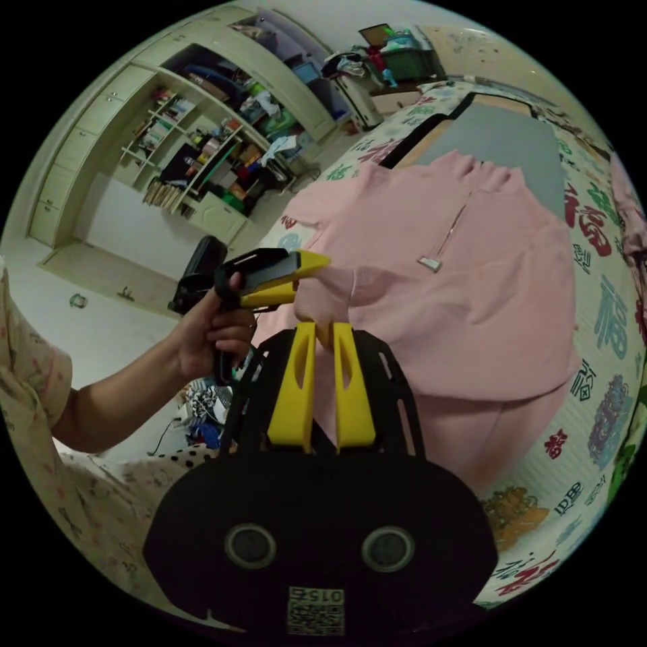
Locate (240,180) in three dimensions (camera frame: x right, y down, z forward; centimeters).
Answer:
(-101.0, -181.9, 178.4)

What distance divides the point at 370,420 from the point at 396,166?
1.901 feet

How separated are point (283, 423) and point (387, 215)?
41.6 cm

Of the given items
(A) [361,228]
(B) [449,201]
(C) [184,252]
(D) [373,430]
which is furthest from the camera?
(C) [184,252]

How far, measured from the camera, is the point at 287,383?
0.078 meters

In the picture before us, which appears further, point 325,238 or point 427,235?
point 325,238

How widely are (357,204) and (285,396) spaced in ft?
1.558

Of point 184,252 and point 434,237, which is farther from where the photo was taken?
point 184,252

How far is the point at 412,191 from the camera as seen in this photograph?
1.051 feet

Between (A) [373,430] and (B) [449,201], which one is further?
(B) [449,201]

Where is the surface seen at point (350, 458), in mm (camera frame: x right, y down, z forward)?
(8, 38, 48)

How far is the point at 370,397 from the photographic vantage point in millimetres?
73

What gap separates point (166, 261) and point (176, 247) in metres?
0.266

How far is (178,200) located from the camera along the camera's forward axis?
1.320 metres

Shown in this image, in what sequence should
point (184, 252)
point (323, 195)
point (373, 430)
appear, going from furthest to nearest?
point (184, 252) > point (323, 195) > point (373, 430)

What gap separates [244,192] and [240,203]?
0.523ft

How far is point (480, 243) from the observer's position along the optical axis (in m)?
0.224

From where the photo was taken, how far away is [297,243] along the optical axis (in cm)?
50.7

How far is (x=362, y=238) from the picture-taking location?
362 millimetres

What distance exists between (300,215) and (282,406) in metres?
0.620

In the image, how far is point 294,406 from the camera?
69 mm

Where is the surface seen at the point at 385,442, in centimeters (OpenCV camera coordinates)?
(2.2, 3.9, 5.7)

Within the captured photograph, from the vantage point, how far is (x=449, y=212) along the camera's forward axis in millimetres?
265
